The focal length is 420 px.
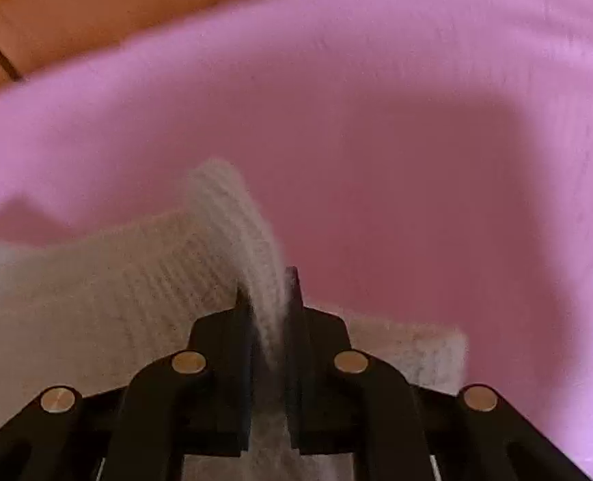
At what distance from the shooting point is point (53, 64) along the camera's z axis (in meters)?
0.33

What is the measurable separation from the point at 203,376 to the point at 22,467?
4.0 centimetres

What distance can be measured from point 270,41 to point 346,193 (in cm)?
14.1

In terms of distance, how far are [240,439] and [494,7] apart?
12.46 inches

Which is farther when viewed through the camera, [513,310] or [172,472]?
[513,310]

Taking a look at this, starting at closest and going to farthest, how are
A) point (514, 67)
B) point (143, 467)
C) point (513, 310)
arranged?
point (143, 467)
point (513, 310)
point (514, 67)

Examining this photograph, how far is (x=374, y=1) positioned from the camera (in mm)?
277

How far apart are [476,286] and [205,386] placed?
5.38 inches

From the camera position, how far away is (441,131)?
0.21 meters

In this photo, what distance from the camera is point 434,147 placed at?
21.1cm

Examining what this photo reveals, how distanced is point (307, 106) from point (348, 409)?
0.20 meters

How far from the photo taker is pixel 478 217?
18.8cm

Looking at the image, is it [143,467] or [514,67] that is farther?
[514,67]

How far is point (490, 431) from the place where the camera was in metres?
0.07

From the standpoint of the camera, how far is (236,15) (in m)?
0.30

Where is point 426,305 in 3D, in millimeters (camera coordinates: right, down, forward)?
(57, 29, 177)

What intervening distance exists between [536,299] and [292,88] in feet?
0.61

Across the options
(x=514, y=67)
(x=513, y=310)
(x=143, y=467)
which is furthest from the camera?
(x=514, y=67)

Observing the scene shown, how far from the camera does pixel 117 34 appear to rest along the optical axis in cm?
31.8

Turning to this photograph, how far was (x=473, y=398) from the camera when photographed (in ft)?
0.24

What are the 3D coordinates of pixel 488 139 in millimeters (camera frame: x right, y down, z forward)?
(104, -51, 205)

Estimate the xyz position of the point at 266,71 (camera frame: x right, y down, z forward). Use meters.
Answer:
(-0.019, -0.111, 0.260)

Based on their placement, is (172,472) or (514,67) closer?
(172,472)
